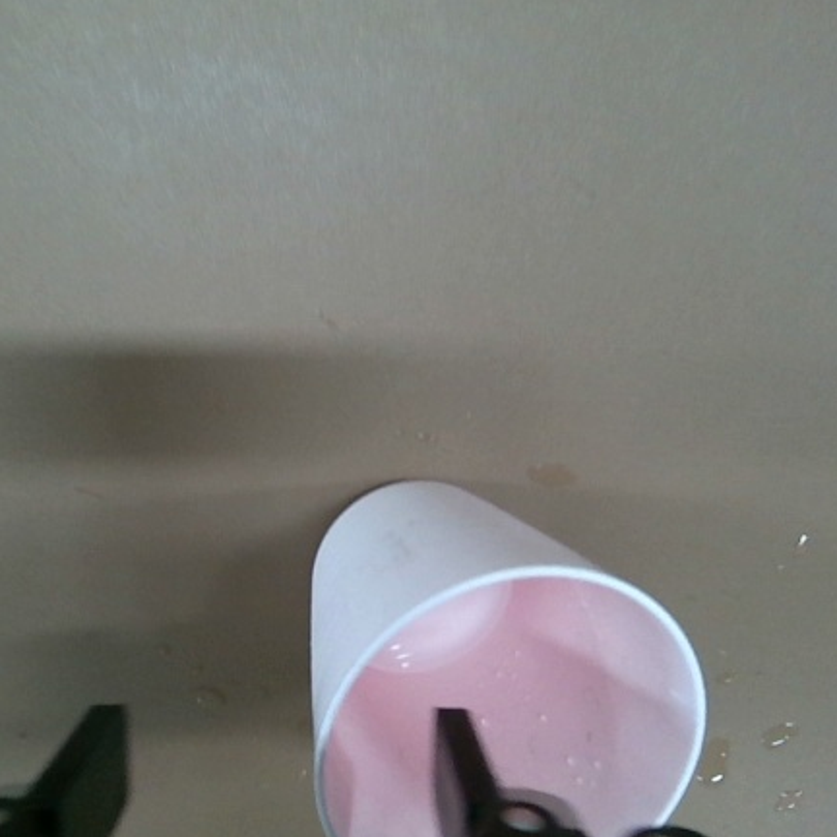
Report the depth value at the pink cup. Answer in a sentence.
It's roughly 18.0 centimeters from the lens.
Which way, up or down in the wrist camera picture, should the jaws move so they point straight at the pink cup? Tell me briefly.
Should be up.
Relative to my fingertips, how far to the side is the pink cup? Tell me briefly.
Looks like 7.2 centimeters right.
